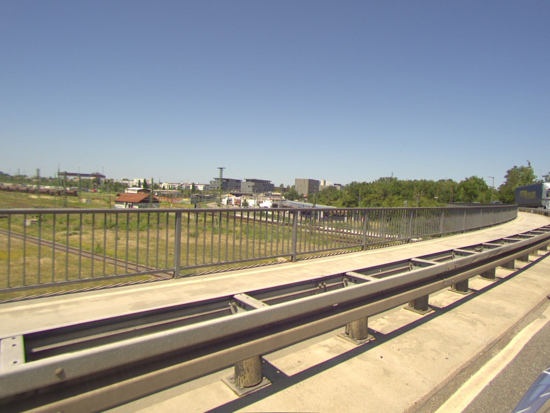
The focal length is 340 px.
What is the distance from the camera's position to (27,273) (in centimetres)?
3553

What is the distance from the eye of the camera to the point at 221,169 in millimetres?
76288

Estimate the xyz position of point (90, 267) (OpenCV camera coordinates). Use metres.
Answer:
(-20.91, 6.69, 39.03)

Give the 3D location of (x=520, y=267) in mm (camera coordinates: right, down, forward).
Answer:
(4980, 1188, 6845)

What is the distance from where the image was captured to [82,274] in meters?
35.9

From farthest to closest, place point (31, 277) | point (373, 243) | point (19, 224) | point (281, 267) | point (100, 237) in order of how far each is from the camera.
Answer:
point (19, 224) → point (100, 237) → point (281, 267) → point (31, 277) → point (373, 243)

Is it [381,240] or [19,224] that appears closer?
[381,240]

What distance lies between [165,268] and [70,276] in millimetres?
9708

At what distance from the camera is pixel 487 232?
13.4m

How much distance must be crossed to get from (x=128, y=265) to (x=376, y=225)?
4102 cm

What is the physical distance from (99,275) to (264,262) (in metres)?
19.6

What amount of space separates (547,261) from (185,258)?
42239mm

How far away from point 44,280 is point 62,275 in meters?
2.26

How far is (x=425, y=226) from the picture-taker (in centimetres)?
1026

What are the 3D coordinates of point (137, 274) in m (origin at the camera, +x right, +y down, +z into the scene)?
(-15.11, 7.12, 37.84)

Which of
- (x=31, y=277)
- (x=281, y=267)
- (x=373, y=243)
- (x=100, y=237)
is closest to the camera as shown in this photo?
(x=373, y=243)

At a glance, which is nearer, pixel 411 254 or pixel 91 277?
pixel 411 254

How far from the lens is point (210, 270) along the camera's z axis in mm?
39890

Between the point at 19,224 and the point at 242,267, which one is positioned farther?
the point at 19,224

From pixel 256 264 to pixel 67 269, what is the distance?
838 inches

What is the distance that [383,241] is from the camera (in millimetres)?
8539

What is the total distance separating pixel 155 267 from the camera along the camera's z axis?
137 feet

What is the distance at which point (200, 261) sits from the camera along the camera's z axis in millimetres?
44395
